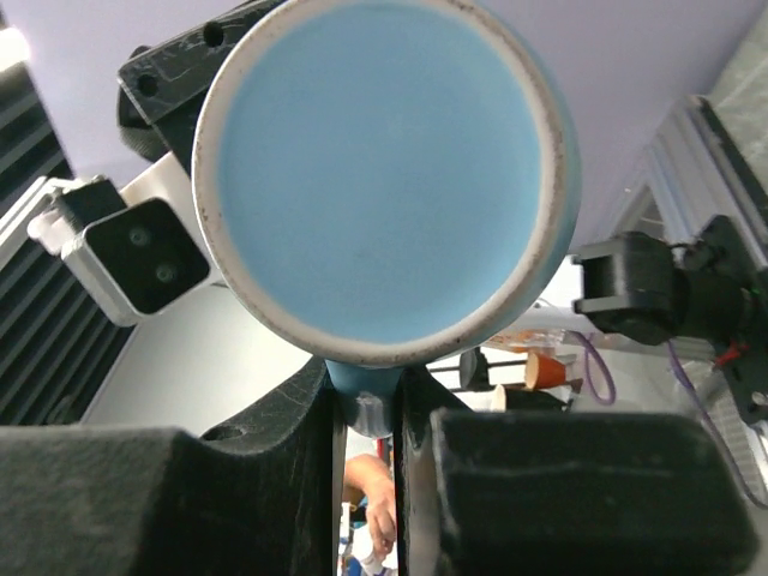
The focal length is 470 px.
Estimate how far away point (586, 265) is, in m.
0.419
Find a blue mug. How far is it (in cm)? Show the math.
Location: (388, 179)
Endpoints: (240, 299), (527, 47)
Apparent size = √((527 − 240)² + (299 − 47)²) = 382 px
Actual size ≈ 5.7 cm
Depth = focal length × actual size / apparent size = 470 × 5.7 / 382 = 7.0 cm
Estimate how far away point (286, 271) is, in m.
0.073
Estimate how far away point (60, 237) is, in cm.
18.7
